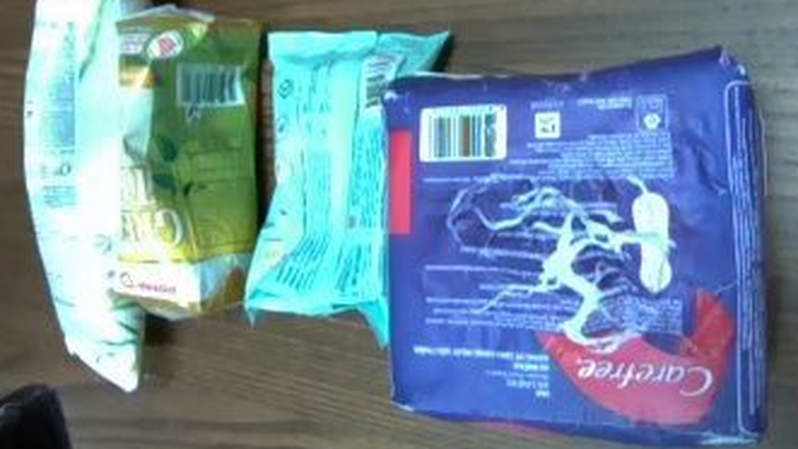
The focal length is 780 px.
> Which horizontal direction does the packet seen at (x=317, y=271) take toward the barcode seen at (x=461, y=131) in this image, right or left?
right
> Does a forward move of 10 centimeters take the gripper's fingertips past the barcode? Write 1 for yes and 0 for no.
0
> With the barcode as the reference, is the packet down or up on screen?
down
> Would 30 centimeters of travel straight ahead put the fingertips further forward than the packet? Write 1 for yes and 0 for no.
1
